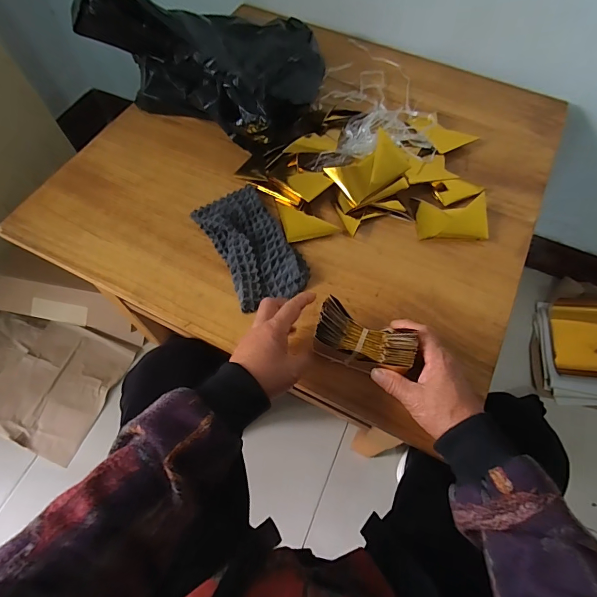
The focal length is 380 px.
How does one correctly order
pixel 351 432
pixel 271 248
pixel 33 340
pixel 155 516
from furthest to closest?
pixel 33 340 → pixel 351 432 → pixel 271 248 → pixel 155 516

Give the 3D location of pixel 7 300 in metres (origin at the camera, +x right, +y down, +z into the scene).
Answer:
(-0.665, 0.005, 0.863)

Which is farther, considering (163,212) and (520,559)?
(163,212)

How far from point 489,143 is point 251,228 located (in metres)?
0.41

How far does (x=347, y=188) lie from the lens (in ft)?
1.73

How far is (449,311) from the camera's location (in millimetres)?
474

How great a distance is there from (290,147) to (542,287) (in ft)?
2.70

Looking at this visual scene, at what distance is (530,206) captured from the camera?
551 mm

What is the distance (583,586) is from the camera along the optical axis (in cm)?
26.3

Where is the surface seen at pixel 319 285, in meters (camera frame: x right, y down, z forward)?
(0.027, -0.017, 0.488)

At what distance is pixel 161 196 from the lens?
21.88 inches

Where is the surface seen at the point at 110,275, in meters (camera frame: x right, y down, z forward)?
(-0.245, -0.030, 0.492)

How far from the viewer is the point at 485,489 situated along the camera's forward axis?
307 millimetres

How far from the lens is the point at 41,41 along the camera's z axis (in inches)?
40.00

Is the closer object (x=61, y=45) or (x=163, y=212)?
(x=163, y=212)

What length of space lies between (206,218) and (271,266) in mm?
121

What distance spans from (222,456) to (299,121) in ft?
1.74

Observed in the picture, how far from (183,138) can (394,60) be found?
0.42 meters

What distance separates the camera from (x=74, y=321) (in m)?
0.88

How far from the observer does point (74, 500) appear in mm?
263

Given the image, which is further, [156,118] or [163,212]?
[156,118]

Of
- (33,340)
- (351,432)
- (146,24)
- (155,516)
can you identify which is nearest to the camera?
(155,516)

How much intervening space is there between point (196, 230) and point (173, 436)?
0.32 meters
